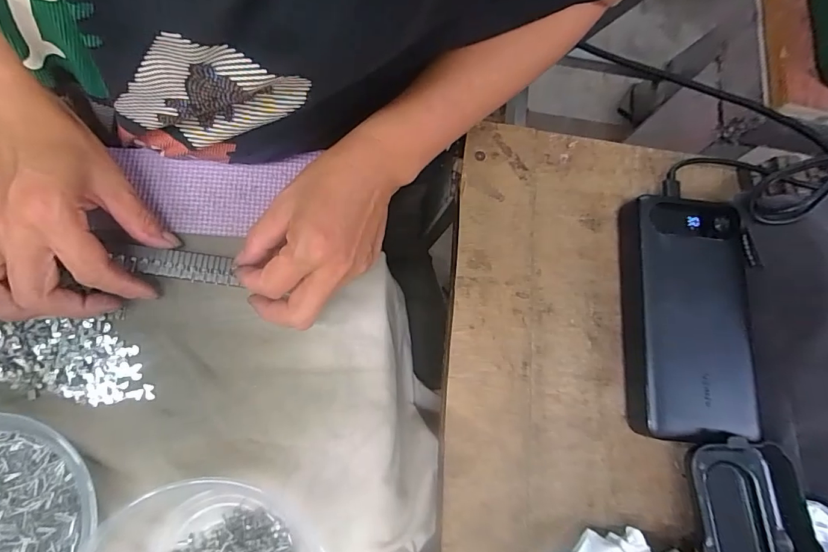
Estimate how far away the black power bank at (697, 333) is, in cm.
28.2
